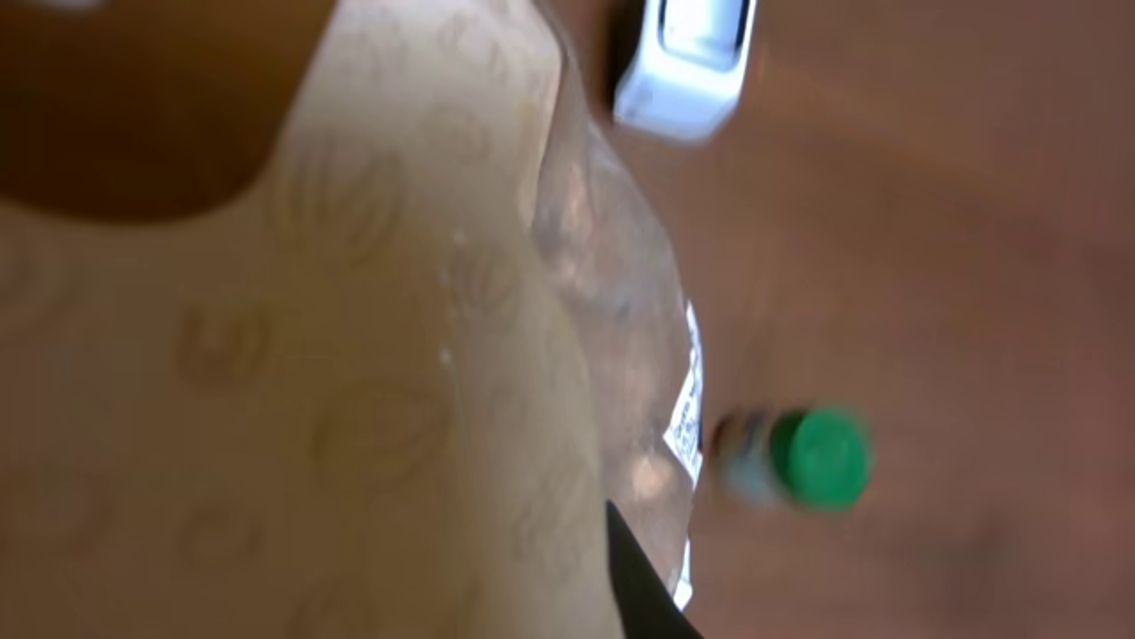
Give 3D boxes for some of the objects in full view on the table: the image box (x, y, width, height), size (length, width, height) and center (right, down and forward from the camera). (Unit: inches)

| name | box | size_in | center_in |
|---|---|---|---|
| green capped bottle | [715, 406, 158, 105] | [2.5, 2.3, 3.2] | [5.9, 3.7, 15.4] |

